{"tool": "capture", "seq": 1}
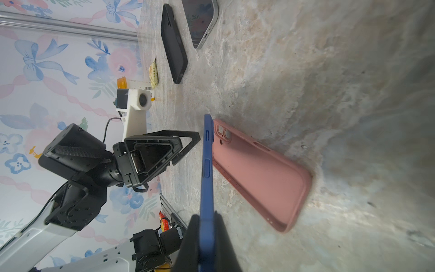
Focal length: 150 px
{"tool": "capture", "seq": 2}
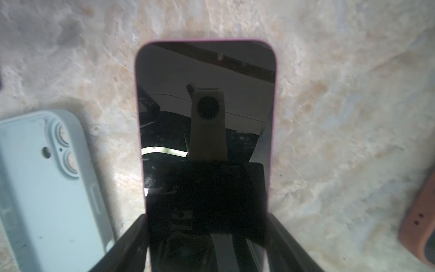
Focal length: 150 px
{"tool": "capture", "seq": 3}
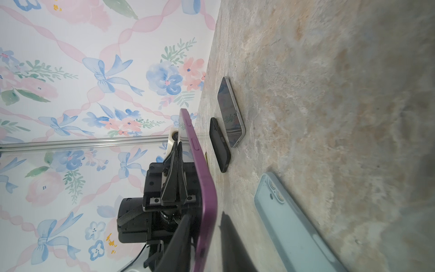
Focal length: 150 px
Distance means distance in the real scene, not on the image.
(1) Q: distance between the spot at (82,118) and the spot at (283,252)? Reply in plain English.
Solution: Somewhere around 84.7 centimeters.
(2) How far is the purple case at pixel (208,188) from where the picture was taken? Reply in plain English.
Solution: Roughly 7.8 centimeters.
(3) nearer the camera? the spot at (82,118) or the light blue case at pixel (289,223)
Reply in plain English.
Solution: It looks like the light blue case at pixel (289,223) is nearer.
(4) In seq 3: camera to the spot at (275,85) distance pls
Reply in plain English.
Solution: The camera is 20.6 centimeters from the spot at (275,85).
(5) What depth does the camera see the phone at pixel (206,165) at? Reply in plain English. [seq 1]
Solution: About 11.1 centimeters from the camera.
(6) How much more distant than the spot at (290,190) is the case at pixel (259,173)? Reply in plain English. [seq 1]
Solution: About 3.3 centimeters further away.
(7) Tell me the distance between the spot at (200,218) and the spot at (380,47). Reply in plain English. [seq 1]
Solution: Looks like 13.7 centimeters.
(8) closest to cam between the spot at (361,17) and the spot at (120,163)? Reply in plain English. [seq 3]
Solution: The spot at (361,17) is the nearer one.
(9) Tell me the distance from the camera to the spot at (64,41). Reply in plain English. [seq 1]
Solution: 61.8 centimeters.
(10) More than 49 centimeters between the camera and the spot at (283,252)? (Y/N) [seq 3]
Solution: N
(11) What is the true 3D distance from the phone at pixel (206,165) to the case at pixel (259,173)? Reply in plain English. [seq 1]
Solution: I'd say 9.6 centimeters.
